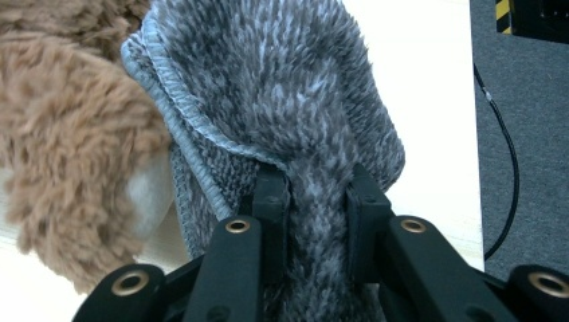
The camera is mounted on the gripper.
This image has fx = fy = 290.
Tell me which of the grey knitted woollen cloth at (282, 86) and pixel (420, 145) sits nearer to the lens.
The grey knitted woollen cloth at (282, 86)
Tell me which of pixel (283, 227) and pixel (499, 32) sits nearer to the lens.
Pixel (283, 227)
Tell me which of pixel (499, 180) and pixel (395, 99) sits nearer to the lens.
Pixel (395, 99)
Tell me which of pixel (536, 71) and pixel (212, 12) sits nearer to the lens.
Pixel (212, 12)
